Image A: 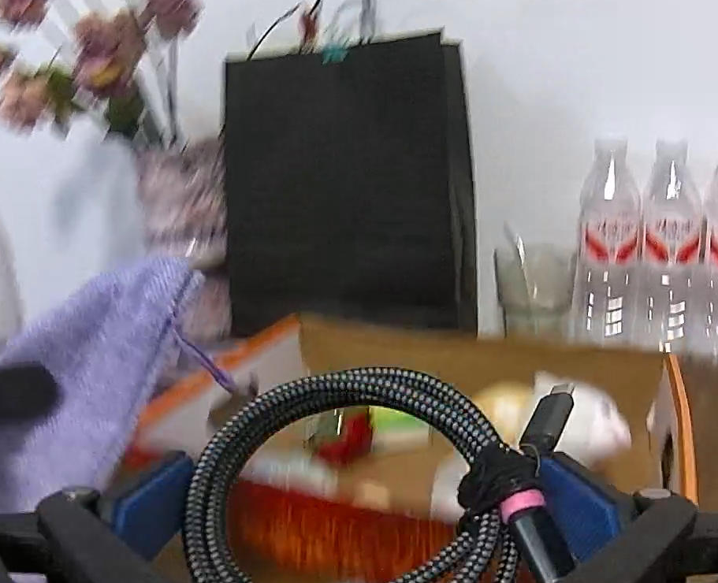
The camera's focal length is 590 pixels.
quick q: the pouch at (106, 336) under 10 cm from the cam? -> No.
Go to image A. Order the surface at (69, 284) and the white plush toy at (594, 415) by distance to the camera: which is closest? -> The white plush toy at (594, 415).
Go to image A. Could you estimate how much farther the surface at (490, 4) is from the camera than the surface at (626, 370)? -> About 13.6 cm.
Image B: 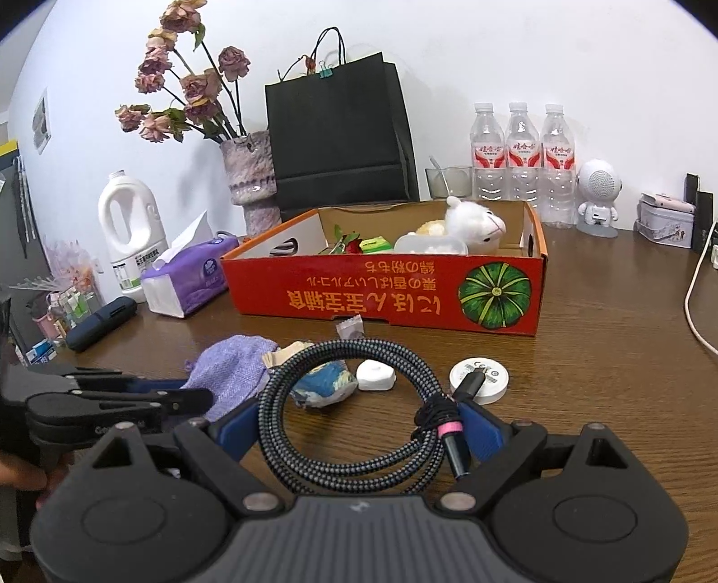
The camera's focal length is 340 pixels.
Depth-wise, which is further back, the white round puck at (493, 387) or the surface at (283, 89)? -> The surface at (283, 89).
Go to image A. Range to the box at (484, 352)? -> About 46.4 cm.
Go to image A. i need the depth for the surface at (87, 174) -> About 86.7 cm.
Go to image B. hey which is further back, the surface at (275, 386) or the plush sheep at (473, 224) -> The plush sheep at (473, 224).
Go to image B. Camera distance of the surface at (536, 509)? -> About 4.5 cm.
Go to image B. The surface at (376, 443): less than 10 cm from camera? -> No.
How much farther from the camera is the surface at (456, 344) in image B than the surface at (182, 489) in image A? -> 13.6 cm.
